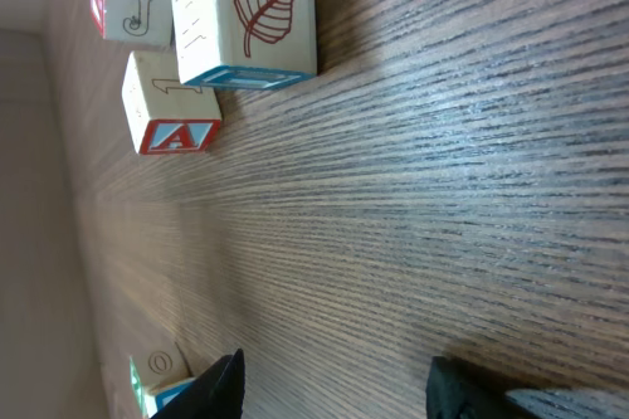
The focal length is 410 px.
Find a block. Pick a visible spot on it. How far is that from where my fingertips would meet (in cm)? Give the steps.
Where the fingertips would meet: pixel (336, 375), depth: about 9.5 cm
Block: pixel (171, 108), depth: about 15.6 cm
Forward = object depth - fingertip depth = 15.6 - 9.5 = 6.1 cm
Right of the fingertips: about -6.3 cm
Down from the fingertips: about -8.0 cm
Straight-line distance = sqrt(forward^2 + right^2 + down^2) = sqrt(6.1^2 + (-6.3)^2 + (-8.0)^2) = 11.9 cm
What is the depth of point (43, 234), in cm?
65.8
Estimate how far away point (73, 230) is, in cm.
67.9
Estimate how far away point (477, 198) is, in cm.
8.1
